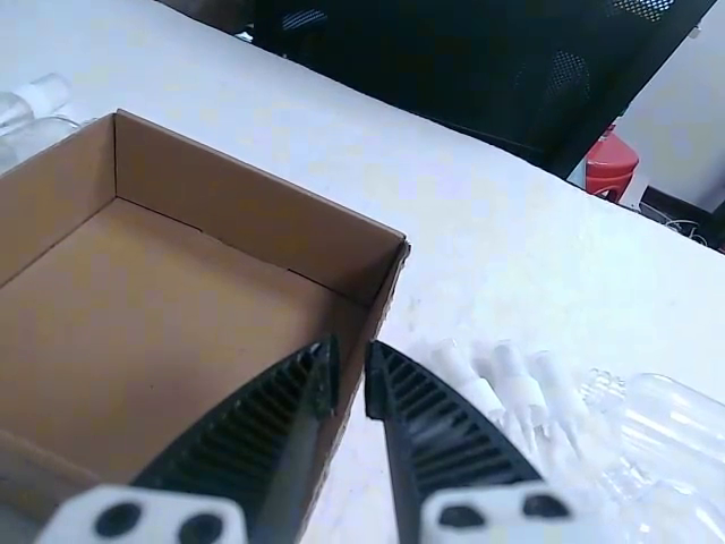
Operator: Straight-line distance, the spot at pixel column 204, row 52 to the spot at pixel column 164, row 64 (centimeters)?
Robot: 4.5 cm
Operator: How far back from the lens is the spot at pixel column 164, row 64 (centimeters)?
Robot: 41.3 cm
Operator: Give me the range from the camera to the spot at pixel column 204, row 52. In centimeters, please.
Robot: 44.5 cm
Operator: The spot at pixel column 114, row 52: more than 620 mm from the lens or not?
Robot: No
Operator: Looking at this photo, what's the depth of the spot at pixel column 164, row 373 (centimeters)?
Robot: 21.3 cm
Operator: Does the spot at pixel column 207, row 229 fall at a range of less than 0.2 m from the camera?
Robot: No
